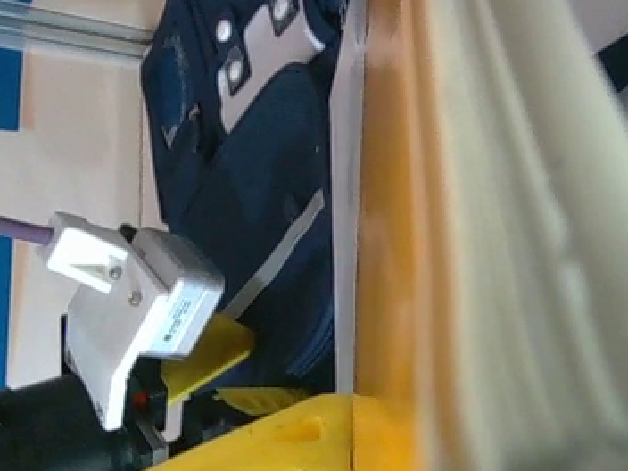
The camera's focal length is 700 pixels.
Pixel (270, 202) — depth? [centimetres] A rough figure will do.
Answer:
38 cm, roughly.
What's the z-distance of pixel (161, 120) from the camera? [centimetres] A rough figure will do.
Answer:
The depth is 56 cm.
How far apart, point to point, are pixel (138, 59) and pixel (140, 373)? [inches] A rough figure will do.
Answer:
I get 26 in.
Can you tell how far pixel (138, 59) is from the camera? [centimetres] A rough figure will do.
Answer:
Maybe 89 cm.
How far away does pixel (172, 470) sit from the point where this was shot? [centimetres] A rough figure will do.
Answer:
It's about 7 cm away.
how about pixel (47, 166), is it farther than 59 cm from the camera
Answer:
yes
